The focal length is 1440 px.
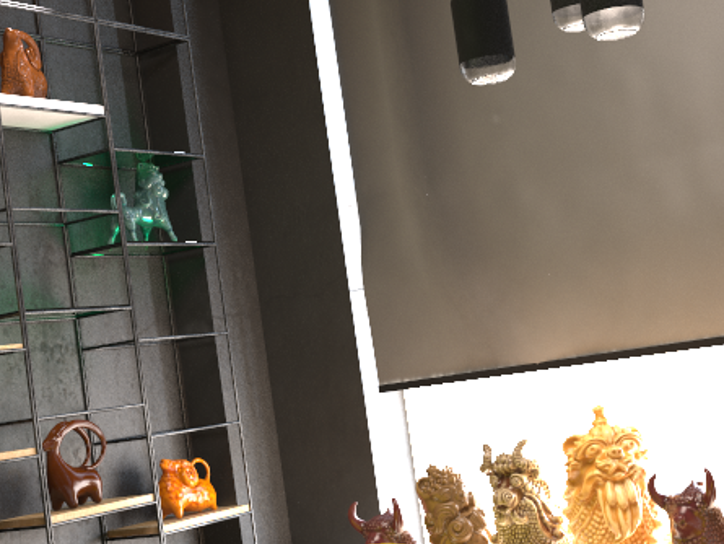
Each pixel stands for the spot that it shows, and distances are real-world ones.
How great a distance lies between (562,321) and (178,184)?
5.28 ft

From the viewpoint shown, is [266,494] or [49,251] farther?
[266,494]

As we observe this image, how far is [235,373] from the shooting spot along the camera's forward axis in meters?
5.59

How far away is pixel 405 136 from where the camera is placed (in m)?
5.41

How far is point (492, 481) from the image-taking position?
447 cm

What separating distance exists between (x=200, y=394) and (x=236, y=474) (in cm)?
34

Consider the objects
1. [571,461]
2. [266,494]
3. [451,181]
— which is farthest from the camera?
[266,494]

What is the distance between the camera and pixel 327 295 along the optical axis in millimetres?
5596

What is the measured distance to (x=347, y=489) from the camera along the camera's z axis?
5.56 metres

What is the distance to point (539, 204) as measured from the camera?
5072 millimetres

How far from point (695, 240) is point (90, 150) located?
2.24m

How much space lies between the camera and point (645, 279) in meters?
4.86

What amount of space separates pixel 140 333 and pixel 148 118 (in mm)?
859

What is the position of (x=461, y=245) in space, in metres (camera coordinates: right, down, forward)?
(0.36, -0.10, 5.24)

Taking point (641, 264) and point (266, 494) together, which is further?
point (266, 494)

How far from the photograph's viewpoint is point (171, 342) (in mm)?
5584

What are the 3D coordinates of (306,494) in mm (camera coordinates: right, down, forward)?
(-214, 869, 5668)

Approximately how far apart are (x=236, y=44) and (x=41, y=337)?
150 centimetres

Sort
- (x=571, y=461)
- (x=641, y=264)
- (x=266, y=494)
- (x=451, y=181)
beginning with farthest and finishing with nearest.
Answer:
(x=266, y=494) → (x=451, y=181) → (x=641, y=264) → (x=571, y=461)

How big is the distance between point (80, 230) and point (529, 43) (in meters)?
1.75

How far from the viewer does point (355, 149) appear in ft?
18.1

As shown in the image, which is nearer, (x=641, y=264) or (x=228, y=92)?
(x=641, y=264)

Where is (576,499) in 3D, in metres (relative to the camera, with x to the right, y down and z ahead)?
(0.64, 0.68, 4.26)
